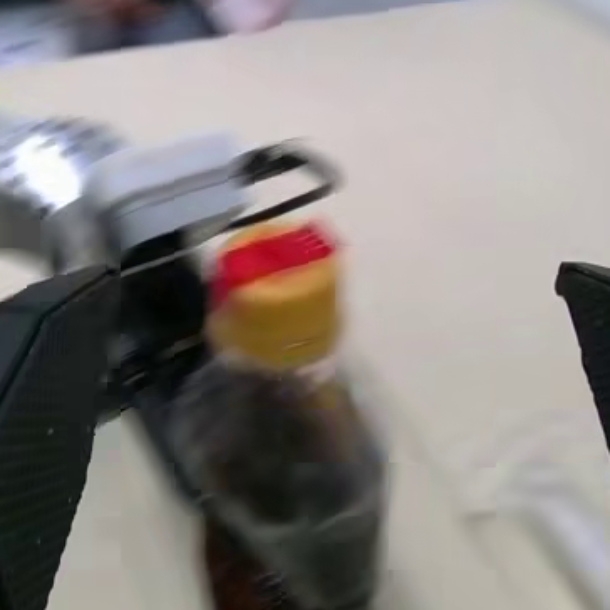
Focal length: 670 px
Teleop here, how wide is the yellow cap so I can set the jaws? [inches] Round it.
1 inch
